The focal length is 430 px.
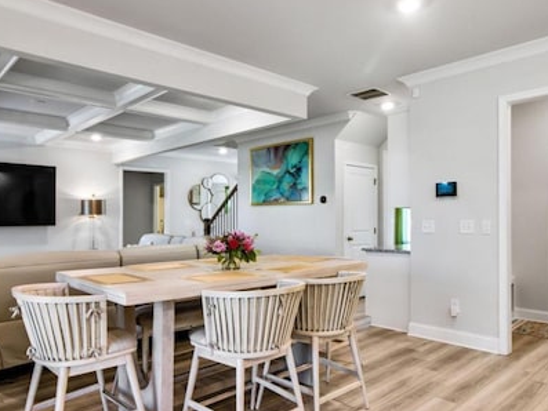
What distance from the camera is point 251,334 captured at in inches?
78.2

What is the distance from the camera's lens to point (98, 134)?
22.0 feet

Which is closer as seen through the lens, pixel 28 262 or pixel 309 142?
pixel 28 262

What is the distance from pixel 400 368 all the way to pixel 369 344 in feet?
2.13

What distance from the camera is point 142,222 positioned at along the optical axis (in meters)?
9.92

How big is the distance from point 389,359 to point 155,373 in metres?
2.07

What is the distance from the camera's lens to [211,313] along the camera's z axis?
6.59ft

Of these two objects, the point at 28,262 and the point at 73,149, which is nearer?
the point at 28,262

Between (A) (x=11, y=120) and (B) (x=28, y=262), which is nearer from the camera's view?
(B) (x=28, y=262)

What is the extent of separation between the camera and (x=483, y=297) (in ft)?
12.1

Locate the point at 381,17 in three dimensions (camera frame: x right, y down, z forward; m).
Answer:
(0.74, -1.28, 3.04)

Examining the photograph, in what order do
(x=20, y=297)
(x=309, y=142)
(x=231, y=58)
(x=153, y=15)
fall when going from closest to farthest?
(x=20, y=297)
(x=153, y=15)
(x=231, y=58)
(x=309, y=142)

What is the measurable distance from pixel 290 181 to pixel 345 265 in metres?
3.09

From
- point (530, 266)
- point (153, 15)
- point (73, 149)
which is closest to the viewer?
point (153, 15)

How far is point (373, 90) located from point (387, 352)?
2690mm

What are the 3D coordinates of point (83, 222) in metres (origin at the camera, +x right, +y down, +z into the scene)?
(-3.43, 0.32, 7.63)

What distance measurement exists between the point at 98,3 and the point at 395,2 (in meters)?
1.90

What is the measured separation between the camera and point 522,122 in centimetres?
484

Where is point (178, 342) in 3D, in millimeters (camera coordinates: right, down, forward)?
(-806, 1165, 3524)

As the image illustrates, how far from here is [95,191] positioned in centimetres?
779

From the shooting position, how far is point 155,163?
27.4ft

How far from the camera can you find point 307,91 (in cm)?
455

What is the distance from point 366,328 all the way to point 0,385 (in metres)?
3.27
